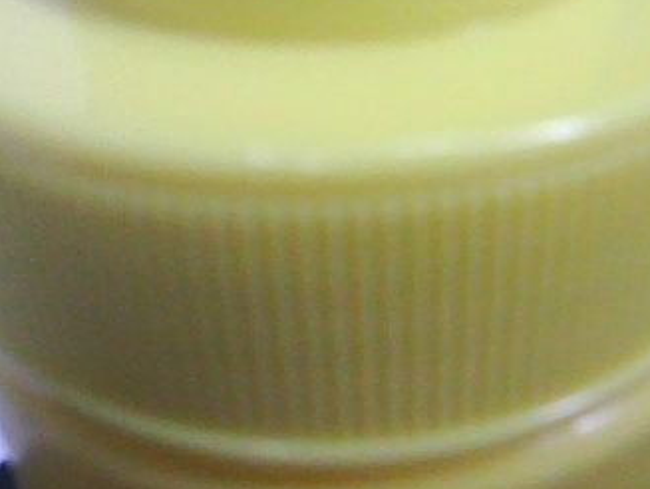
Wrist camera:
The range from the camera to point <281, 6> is 6 cm.
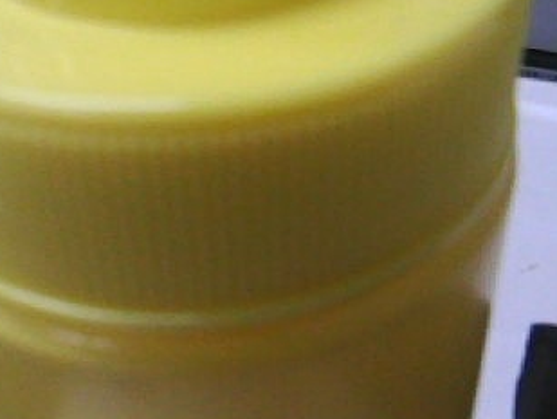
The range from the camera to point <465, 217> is 8 cm.
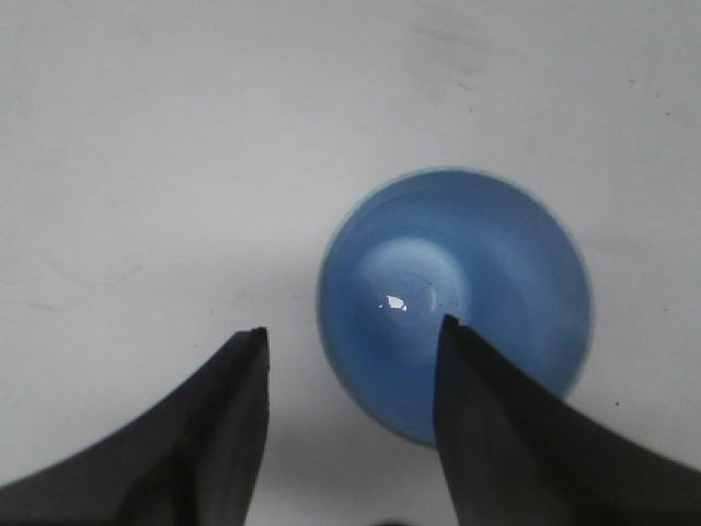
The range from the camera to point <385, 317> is 22 cm.
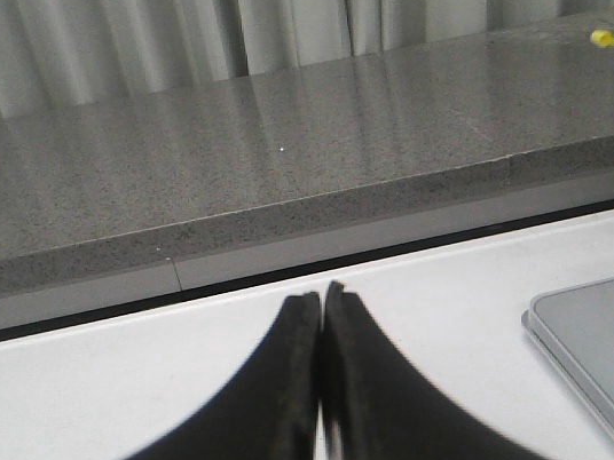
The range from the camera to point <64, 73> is 109 cm.
